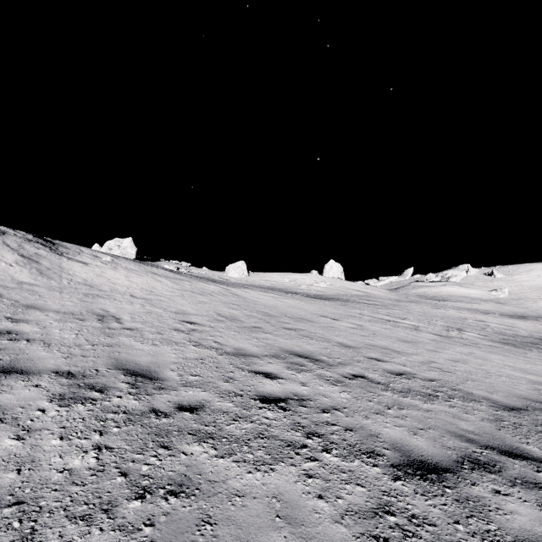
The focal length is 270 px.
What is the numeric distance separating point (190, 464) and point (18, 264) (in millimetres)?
12444

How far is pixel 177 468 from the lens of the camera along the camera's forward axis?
2.70 meters

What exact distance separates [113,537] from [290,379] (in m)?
3.86

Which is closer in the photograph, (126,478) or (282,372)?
(126,478)

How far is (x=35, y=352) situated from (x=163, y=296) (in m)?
7.34

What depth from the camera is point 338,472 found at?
2969 mm

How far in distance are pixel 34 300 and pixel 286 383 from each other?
782cm

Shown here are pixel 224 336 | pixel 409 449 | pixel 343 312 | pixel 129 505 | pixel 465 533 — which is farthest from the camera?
pixel 343 312

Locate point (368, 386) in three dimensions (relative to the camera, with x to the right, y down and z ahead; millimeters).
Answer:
(2098, 2479, 5812)

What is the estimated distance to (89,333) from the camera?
20.6 ft

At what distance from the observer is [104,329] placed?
22.0 feet

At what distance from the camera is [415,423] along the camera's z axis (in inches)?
175

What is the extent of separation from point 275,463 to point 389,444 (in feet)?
5.68

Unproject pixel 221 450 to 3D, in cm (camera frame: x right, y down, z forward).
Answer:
(-56, 203, 307)

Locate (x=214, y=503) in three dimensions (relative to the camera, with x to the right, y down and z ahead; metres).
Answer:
(-0.49, 2.02, 2.35)

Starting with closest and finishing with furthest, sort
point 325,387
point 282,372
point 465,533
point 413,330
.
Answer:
point 465,533
point 325,387
point 282,372
point 413,330

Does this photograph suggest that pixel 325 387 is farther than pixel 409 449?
Yes

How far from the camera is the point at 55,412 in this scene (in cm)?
327

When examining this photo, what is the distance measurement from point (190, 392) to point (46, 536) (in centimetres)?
243

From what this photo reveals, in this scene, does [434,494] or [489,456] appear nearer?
[434,494]

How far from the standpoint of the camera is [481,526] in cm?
252

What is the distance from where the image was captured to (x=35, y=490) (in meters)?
2.22

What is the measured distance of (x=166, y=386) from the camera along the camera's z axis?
4.35 metres
